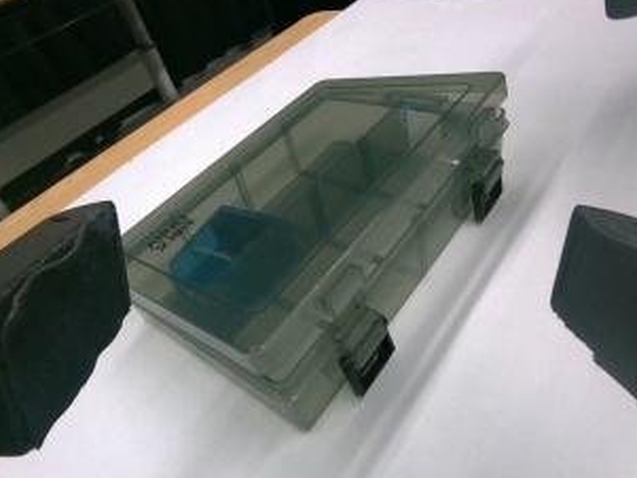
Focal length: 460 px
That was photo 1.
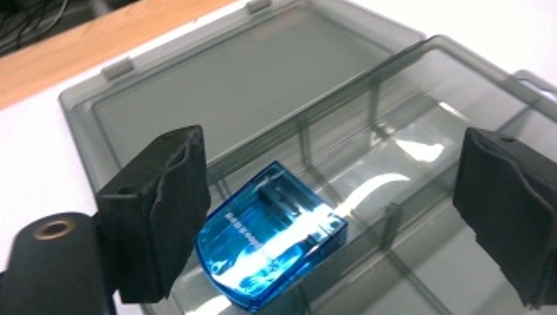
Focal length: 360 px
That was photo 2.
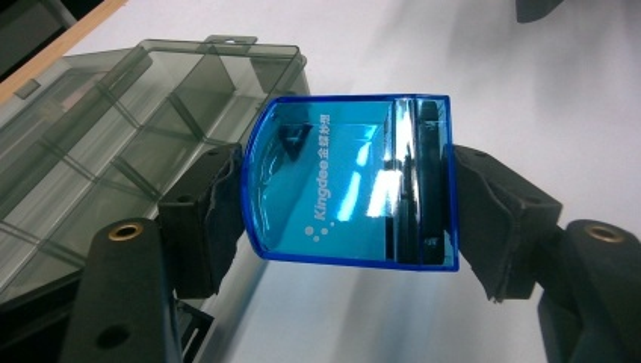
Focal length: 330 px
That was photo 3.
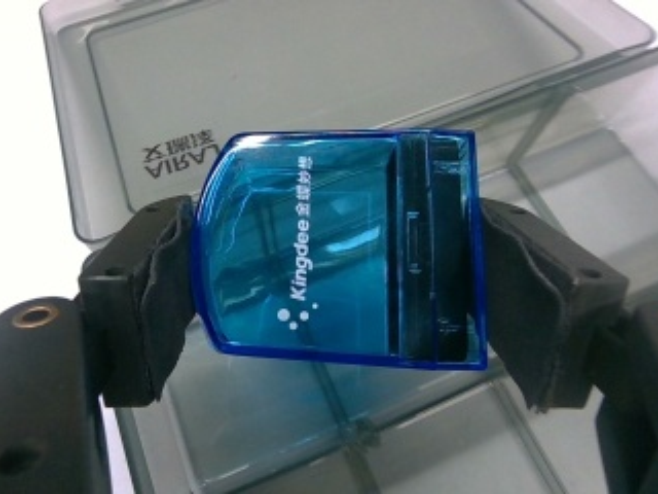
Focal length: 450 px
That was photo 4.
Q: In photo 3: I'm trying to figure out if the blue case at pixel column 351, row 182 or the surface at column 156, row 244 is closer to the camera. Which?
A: The surface at column 156, row 244
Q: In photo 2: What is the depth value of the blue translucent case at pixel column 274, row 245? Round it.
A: 0.16m
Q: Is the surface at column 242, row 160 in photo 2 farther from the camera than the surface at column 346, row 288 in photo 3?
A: Yes
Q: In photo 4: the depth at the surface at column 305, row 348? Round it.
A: 0.09m
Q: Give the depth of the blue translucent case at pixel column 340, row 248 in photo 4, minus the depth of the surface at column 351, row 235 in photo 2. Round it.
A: -0.08m
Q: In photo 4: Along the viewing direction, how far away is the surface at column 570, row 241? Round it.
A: 0.09m
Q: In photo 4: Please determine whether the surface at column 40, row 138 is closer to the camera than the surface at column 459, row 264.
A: No
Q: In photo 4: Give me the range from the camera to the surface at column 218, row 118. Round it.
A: 0.18m
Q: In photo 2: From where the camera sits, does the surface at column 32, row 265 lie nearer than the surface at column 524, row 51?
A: Yes
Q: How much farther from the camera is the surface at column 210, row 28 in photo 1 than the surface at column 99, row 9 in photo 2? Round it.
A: 0.76m
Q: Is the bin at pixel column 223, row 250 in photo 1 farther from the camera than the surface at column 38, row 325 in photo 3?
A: Yes
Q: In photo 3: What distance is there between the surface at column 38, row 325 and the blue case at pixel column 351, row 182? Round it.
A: 0.08m
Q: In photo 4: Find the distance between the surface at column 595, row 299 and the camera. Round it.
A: 0.08m
